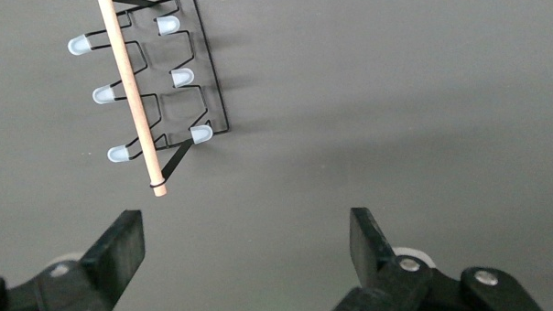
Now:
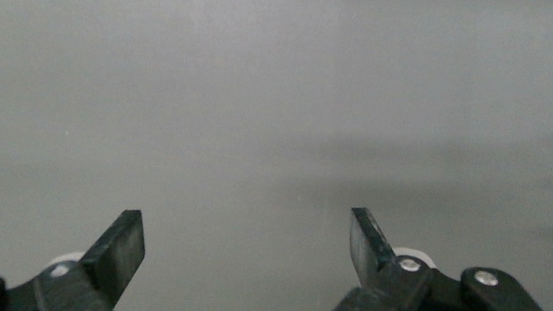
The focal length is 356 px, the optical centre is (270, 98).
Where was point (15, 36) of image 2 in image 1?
[17, 70]
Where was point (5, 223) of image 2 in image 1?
[48, 250]
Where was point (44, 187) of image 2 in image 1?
[79, 209]
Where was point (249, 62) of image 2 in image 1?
[250, 49]
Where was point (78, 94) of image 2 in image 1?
[92, 114]
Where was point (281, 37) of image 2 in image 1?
[275, 19]
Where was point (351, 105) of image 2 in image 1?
[353, 70]
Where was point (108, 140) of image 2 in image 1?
[131, 151]
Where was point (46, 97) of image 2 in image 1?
[61, 123]
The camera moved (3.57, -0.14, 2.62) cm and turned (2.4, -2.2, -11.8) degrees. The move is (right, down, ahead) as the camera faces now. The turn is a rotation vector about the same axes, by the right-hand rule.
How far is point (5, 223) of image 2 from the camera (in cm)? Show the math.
In image 1: (48, 250)
Lens distortion: small
Corrected for the turn = (48, 250) rotated by (-2.4, 2.2, 11.8) degrees = (36, 217)
Parallax in x = 36 − 5 = 31 px
Pixels from centre = 36 − 270 = -234 px
Depth = (focal length × move right − pixels from centre × move ahead) / parallax = (356 × 3.57 − (-234) × 2.62) / 31 = (1270.92 − (-613.08)) / 31 = 1884 / 31 = 60.8 cm
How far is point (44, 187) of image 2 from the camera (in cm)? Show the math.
In image 1: (79, 209)
Lens distortion: small
Corrected for the turn = (79, 209) rotated by (-2.4, 2.2, 11.8) degrees = (74, 183)
Parallax in x = 74 − 44 = 30 px
Pixels from centre = 74 − 270 = -196 px
Depth = (focal length × move right − pixels from centre × move ahead) / parallax = (356 × 3.57 − (-196) × 2.62) / 30 = (1270.92 − (-513.52)) / 30 = 1784.44 / 30 = 59.5 cm
